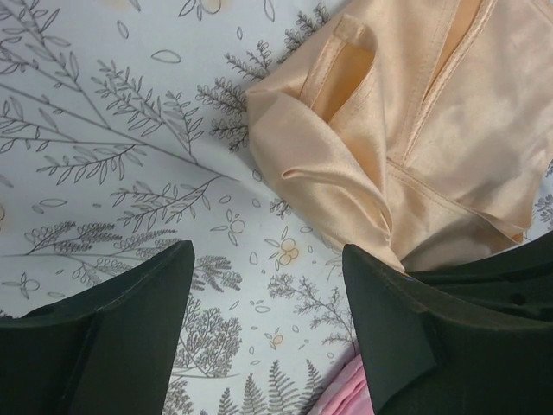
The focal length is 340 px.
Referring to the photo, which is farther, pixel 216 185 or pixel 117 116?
pixel 216 185

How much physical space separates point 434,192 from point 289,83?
0.143 metres

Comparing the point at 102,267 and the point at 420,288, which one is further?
the point at 102,267

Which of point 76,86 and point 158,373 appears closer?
point 158,373

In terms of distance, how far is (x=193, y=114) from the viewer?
152mm

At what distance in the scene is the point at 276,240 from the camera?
0.198 m

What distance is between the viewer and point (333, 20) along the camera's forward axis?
153 millimetres

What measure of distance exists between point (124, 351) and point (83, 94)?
0.327ft

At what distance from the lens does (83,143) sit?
136 mm

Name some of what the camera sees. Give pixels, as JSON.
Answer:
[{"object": "napkin", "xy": [389, 147]}]

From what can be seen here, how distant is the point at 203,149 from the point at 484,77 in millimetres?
200

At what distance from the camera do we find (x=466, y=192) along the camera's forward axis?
261mm

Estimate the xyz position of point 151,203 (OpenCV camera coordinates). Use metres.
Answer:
(-0.055, -0.003, 0.158)

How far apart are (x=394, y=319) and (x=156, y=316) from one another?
2.78 inches

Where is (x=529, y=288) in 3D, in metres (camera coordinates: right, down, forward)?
(0.163, 0.049, 0.209)

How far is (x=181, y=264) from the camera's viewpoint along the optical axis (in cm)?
13.4

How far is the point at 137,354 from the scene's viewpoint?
3.59 inches

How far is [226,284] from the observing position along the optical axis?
0.194 meters
